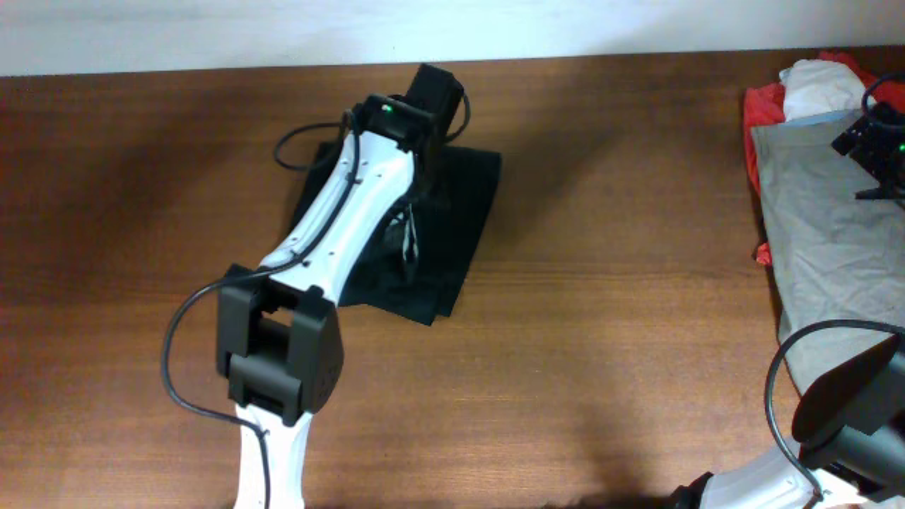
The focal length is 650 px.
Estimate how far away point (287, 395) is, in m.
0.531
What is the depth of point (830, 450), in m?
0.488
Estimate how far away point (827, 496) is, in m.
0.537
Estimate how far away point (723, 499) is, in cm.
64.8
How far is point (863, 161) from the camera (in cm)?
71.8
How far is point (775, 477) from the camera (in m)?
0.565
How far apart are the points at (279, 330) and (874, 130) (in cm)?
66.4
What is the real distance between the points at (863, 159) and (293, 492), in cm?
71.3
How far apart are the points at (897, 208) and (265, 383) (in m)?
0.691
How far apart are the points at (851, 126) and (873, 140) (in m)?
0.031
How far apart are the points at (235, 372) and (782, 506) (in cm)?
49.8
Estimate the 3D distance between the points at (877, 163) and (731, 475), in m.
0.370
